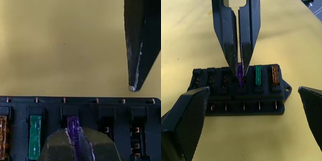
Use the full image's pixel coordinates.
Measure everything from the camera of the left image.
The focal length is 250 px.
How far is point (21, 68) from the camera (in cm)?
14.0
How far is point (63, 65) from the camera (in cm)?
14.1
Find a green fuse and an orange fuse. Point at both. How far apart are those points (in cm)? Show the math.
Green fuse: pixel (34, 137), depth ≈ 11.3 cm
Orange fuse: pixel (1, 137), depth ≈ 11.3 cm
Difference in the image plane ≈ 1.5 cm
Depth difference = 11.3 - 11.3 = 0.0 cm
Distance = √(difference in the image plane² + depth difference²) = √(1.5² + 0.0²) = 1.5 cm
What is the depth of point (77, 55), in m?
0.14
